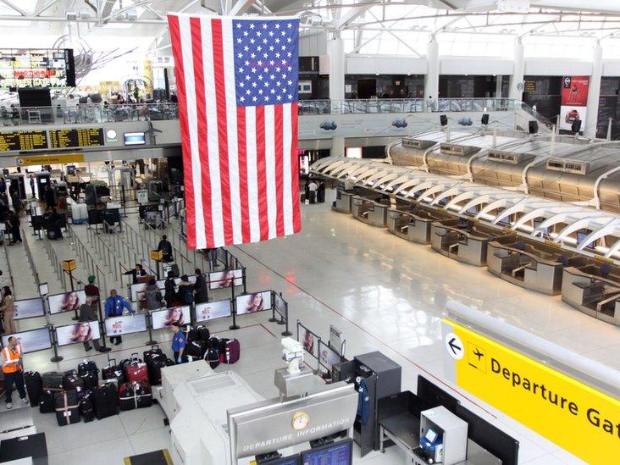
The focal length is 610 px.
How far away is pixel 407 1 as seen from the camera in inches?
842

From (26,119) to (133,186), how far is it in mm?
12974

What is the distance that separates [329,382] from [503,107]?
1259 inches

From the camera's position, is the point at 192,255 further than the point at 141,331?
Yes

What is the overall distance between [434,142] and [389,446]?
20.7m

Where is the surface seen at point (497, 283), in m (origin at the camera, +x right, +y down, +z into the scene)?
(5.69, 1.54, 18.42)

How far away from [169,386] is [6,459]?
2.46 m

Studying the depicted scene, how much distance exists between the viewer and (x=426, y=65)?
141 feet

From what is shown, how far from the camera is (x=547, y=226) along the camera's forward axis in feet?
56.0

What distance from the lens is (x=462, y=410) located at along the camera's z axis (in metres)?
8.87

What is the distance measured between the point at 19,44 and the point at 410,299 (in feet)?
156

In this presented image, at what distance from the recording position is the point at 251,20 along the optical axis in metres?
8.98

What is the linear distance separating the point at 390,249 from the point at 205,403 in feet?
47.7

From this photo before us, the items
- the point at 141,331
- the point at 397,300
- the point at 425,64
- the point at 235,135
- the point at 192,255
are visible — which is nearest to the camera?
the point at 235,135

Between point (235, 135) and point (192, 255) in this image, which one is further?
point (192, 255)

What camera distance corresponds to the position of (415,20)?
42183 mm

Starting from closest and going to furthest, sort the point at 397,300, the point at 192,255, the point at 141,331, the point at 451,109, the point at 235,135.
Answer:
1. the point at 235,135
2. the point at 141,331
3. the point at 397,300
4. the point at 192,255
5. the point at 451,109

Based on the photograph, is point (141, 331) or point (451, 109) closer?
point (141, 331)

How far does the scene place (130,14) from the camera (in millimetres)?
33553

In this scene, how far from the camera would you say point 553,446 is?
32.4 ft

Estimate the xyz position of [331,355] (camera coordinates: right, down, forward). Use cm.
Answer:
(40, 225, 1121)

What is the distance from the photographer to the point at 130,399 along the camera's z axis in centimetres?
1137

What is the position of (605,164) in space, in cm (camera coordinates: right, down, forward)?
(944, -217, 1936)
